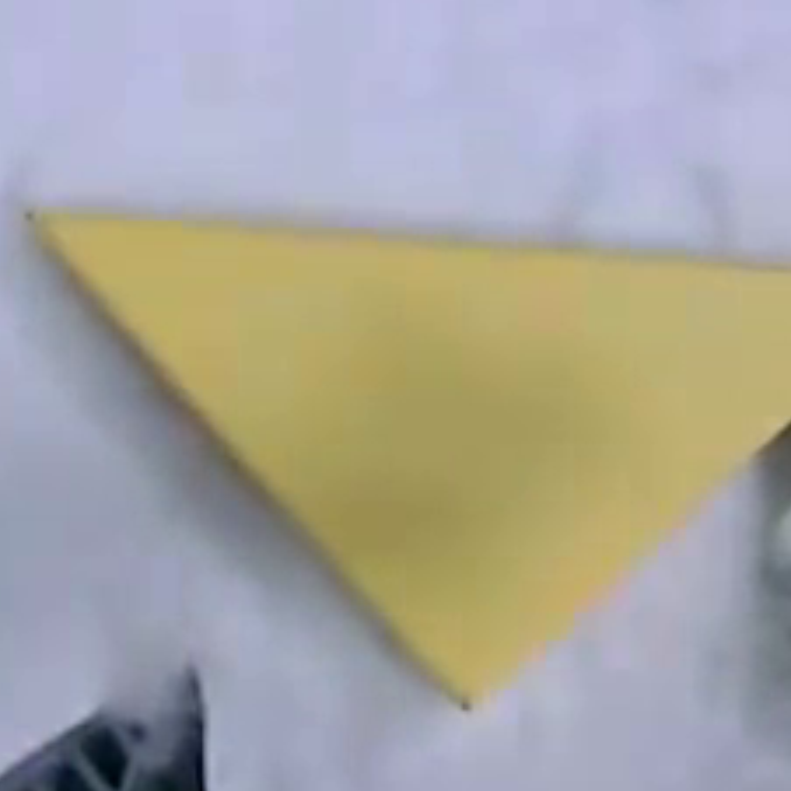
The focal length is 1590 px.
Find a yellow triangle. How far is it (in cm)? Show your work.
Position in the image: (484, 425)
Opposite edges: (451, 690), (483, 247)
Size in the image = √((483 − 451)² + (690 − 247)²) = 444 px
True size ≈ 4.1 cm
Depth = focal length × true size / size in the image = 1590 × 4.1 / 444 = 14.7 cm
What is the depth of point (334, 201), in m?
0.155
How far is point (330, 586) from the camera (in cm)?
15.6
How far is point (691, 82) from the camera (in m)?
0.158
